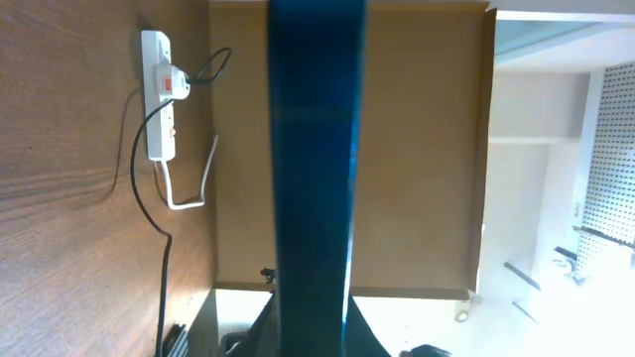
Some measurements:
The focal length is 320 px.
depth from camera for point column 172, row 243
Maybe 62.5 centimeters.

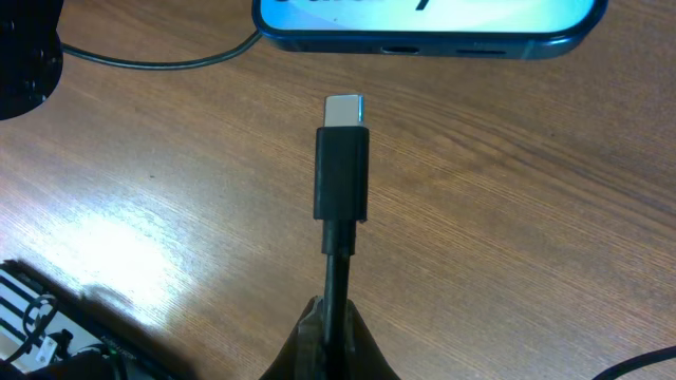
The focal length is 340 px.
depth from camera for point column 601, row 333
Maybe 27.7 centimeters.

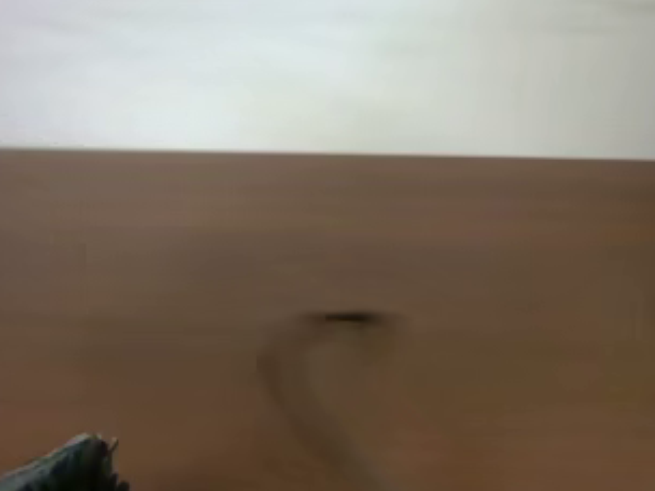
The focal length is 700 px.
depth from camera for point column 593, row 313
Maybe 39.8 centimeters.

